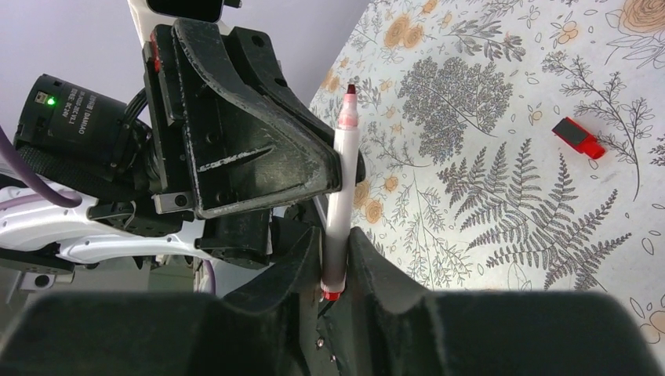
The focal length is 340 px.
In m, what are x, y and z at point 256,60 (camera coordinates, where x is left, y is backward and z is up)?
(0.042, -0.178, 0.069)

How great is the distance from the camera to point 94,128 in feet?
0.678

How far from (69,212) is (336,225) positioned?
310 mm

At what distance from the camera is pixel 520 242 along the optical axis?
0.251 meters

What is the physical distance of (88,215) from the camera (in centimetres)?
29.0

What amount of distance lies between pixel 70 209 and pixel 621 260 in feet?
1.412

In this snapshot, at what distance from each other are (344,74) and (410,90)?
17.0cm

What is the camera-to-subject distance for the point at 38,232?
0.344 m

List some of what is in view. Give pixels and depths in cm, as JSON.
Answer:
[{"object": "loose red cap", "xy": [579, 138], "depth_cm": 22.4}]

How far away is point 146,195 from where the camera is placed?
26.3 cm

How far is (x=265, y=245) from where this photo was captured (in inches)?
15.80

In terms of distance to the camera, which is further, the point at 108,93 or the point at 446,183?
the point at 108,93

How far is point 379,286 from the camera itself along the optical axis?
8.1 centimetres

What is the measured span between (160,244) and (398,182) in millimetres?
283

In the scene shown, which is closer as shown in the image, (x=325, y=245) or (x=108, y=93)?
(x=325, y=245)

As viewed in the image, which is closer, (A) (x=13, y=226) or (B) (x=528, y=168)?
(B) (x=528, y=168)

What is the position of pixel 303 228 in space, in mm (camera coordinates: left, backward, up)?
(44, -464, -50)

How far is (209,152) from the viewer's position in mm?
167
